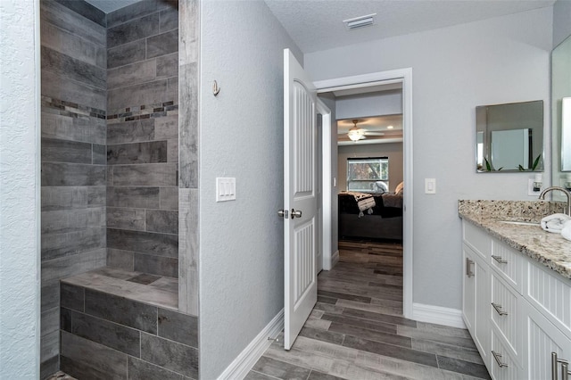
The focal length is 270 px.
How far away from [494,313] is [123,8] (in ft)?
10.4

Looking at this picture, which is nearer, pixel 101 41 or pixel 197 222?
pixel 197 222

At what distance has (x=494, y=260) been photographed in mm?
1430

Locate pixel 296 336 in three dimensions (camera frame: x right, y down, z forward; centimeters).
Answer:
(8, 107, 200)

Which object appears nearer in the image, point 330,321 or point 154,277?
point 154,277

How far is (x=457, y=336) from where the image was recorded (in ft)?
6.65

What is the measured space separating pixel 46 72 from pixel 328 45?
214 cm

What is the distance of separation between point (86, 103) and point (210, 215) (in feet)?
4.82

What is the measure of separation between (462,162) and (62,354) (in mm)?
3100

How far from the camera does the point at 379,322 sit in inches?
87.8

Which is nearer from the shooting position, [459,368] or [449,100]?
[459,368]

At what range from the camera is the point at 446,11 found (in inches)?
78.2

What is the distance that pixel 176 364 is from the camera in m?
1.35

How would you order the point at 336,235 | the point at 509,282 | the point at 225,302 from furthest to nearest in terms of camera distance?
the point at 336,235, the point at 225,302, the point at 509,282

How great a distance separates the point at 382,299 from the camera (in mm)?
2674

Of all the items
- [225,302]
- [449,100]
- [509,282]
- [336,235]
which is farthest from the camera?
[336,235]

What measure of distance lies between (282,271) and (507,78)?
2270mm

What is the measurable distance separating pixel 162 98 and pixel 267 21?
926 millimetres

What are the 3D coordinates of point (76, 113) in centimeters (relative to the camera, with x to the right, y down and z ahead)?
(-148, -54, 194)

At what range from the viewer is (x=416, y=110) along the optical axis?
7.47ft

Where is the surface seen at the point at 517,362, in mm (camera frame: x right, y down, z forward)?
(963, 718, 1140)

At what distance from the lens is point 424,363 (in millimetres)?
1724

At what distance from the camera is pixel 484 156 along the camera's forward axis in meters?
2.10
